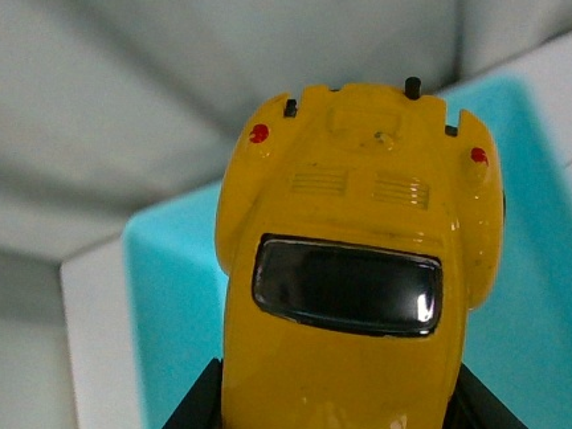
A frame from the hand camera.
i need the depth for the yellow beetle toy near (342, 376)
about 7.5cm
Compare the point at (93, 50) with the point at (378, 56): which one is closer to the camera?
the point at (93, 50)
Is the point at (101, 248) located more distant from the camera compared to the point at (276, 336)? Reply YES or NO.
YES
